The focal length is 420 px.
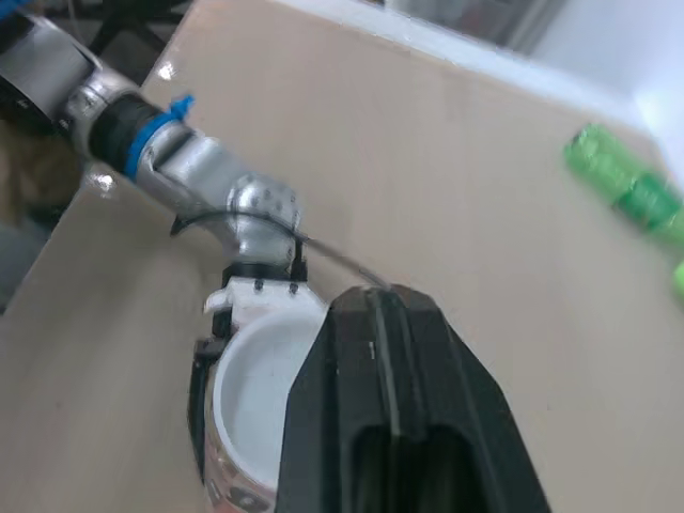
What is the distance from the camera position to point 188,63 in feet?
1.522

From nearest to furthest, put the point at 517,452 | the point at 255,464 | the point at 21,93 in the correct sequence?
the point at 517,452
the point at 255,464
the point at 21,93

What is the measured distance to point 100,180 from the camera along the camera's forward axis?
34.9 cm

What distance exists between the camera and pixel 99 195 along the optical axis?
0.343m

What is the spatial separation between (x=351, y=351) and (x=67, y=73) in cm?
31.2

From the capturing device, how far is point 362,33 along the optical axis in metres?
0.616

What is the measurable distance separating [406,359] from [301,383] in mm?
18

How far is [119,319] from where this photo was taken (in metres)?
0.296

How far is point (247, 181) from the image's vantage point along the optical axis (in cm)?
29.2

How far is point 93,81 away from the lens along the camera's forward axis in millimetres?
284

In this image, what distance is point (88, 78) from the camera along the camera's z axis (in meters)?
0.284

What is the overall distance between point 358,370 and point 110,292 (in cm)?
29.7

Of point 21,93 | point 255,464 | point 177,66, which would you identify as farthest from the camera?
point 177,66

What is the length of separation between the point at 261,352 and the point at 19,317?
20.2 cm

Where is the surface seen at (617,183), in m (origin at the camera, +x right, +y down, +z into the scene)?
(0.349, -0.092, 0.534)

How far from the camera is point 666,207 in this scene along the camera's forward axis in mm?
510

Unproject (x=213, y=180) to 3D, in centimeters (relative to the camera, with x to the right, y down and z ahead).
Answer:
(-8.9, -5.1, 28.5)

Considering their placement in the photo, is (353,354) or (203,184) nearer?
(353,354)

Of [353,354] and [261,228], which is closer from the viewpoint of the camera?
[353,354]

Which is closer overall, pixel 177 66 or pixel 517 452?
pixel 517 452

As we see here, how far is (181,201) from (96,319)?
10.3 centimetres

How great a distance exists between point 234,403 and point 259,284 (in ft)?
0.293

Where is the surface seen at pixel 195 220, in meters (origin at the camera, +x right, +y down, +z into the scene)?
(-0.103, -0.024, 0.290)
